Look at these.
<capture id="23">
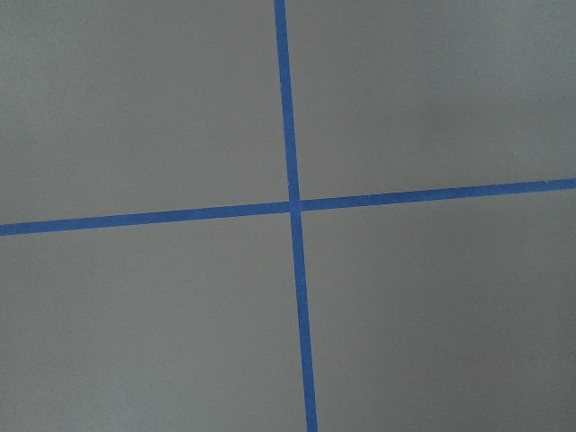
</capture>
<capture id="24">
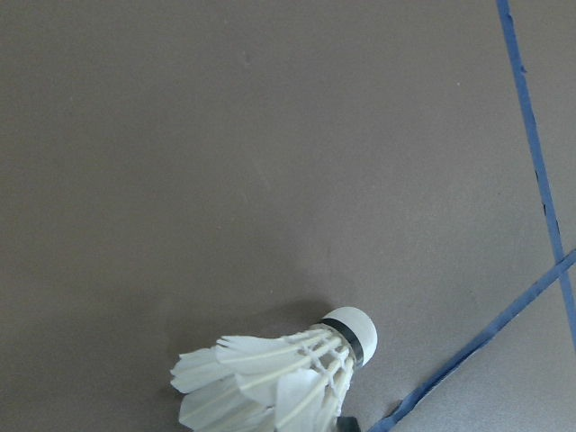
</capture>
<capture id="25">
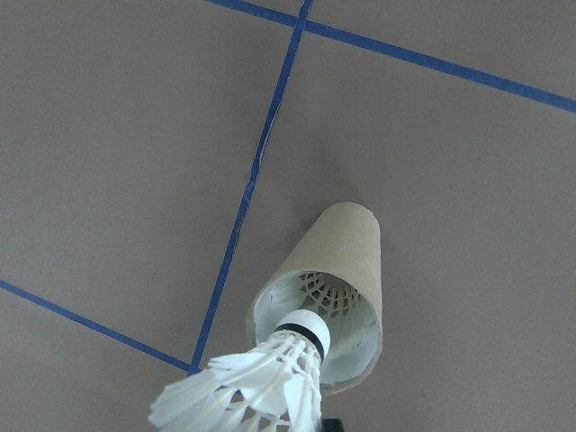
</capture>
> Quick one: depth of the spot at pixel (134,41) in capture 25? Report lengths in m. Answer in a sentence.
From where the picture was taken, the spot at pixel (134,41) in capture 25 is about 0.442m away.
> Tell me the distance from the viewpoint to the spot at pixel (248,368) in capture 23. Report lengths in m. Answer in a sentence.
The range from the camera to the spot at pixel (248,368) in capture 23 is 0.398m.
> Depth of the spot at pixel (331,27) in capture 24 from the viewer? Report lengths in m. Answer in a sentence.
The z-distance from the camera to the spot at pixel (331,27) in capture 24 is 0.195m.
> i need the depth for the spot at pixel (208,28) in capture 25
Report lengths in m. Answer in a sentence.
The camera's distance to the spot at pixel (208,28) in capture 25 comes out to 0.422m.
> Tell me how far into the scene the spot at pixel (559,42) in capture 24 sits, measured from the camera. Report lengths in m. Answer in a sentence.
Seen from the camera, the spot at pixel (559,42) in capture 24 lies at a depth of 0.270m.
